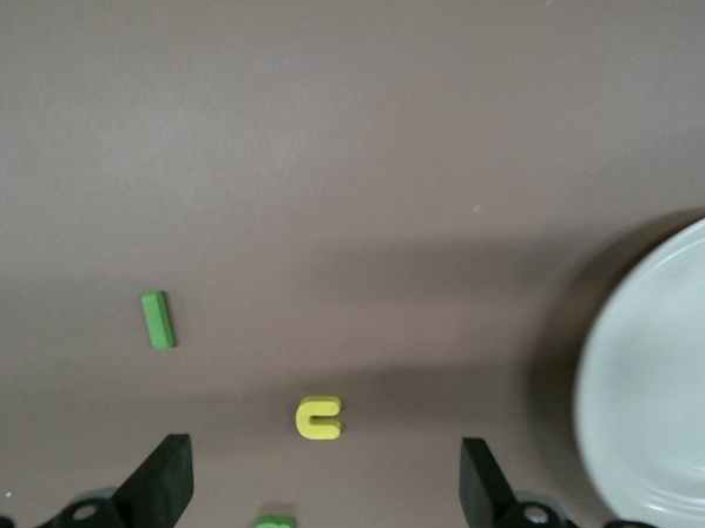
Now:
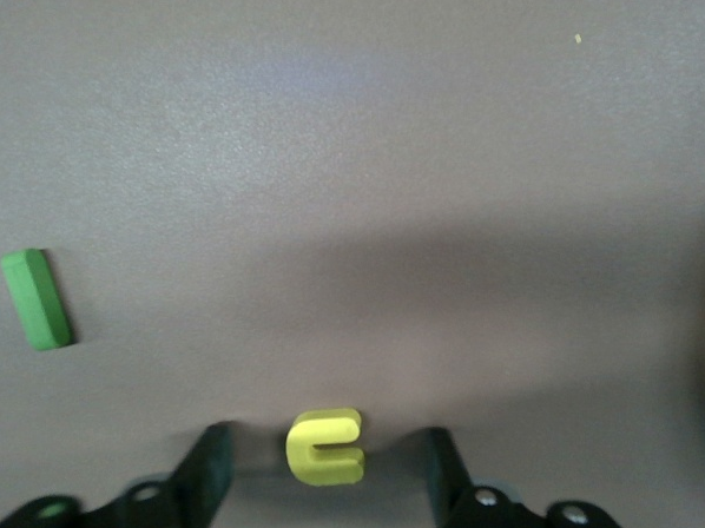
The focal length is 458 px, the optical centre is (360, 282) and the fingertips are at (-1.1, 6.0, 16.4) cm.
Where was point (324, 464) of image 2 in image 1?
[316, 427]
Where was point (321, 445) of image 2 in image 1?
[315, 416]
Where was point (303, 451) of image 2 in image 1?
[305, 419]
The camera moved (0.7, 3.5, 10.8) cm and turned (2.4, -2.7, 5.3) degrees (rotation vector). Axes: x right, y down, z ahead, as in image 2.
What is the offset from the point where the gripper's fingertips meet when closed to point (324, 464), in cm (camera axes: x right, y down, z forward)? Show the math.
Same point in image 1: (316, 427)
Lens distortion: small
Without the rotation = (316, 427) rotated by (-2.4, 2.7, -5.3) degrees = (352, 450)
Disparity in x = 352 - 324 = 28 px
Pixels from centre = 352 - 360 = -8 px
Depth = (focal length × move right - pixels from centre × move ahead) / disparity = (458 × 0.7 - (-8) × 10.8) / 28 = (320.6 - (-86.4)) / 28 = 407 / 28 = 14.5 cm
Right of the camera = (x - centre x) × depth / focal length = (324 - 360) × 14.5 / 458 = -1.1 cm
Down from the camera = (y - centre y) × depth / focal length = (464 - 282) × 14.5 / 458 = 5.8 cm
From the fingertips = (right, down, depth) - fingertips = (-1.1, 5.8, 14.5) - (-1.1, 6.0, 16.4) = (0.0, -0.2, -1.9) cm
Is that point where the fingertips would close? yes
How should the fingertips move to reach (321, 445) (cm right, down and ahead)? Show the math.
Same point in image 1: (315, 416)
Lens distortion: small
Without the rotation = (315, 416) rotated by (-2.4, 2.7, -5.3) degrees = (350, 439)
Disparity in x = 350 - 321 = 29 px
Pixels from centre = 350 - 360 = -10 px
Depth = (focal length × move right - pixels from centre × move ahead) / disparity = (458 × 0.7 - (-10) × 10.8) / 29 = (320.6 - (-108)) / 29 = 428.6 / 29 = 14.8 cm
Right of the camera = (x - centre x) × depth / focal length = (321 - 360) × 14.8 / 458 = -1.3 cm
Down from the camera = (y - centre y) × depth / focal length = (445 - 282) × 14.8 / 458 = 5.3 cm
From the fingertips = (right, down, depth) - fingertips = (-1.3, 5.3, 14.8) - (-1.1, 6.0, 16.4) = (-0.2, -0.7, -1.6) cm
Is that point where the fingertips would close? yes
